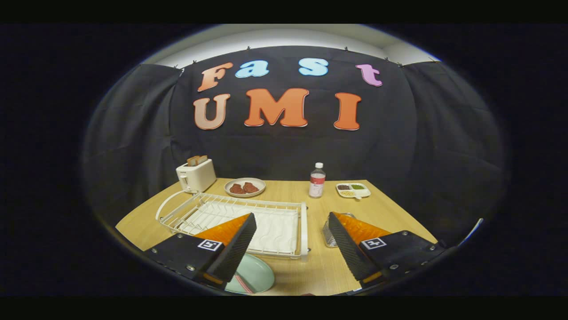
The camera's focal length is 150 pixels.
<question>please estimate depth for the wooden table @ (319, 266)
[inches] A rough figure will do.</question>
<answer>10 inches</answer>
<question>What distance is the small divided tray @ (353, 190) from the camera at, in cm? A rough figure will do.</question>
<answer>65 centimeters</answer>
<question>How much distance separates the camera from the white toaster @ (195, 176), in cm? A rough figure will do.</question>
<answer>55 centimeters</answer>
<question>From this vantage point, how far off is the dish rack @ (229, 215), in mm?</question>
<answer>453 millimeters</answer>
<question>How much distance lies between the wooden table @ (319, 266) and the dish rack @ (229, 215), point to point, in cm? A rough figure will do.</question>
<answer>35 centimeters</answer>
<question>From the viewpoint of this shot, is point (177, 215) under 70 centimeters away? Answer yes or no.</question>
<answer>yes</answer>
